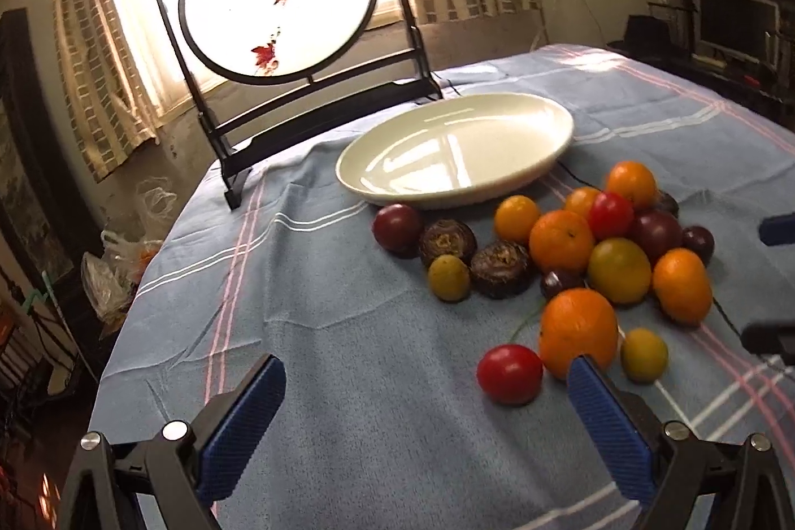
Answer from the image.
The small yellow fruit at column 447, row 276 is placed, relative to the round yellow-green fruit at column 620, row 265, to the left in this shot.
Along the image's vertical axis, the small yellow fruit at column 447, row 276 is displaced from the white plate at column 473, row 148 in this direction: down.
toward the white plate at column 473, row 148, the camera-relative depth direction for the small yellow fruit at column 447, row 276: farther
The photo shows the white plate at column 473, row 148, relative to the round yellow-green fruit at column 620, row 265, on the left.
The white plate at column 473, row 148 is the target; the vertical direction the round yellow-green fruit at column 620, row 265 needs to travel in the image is up.
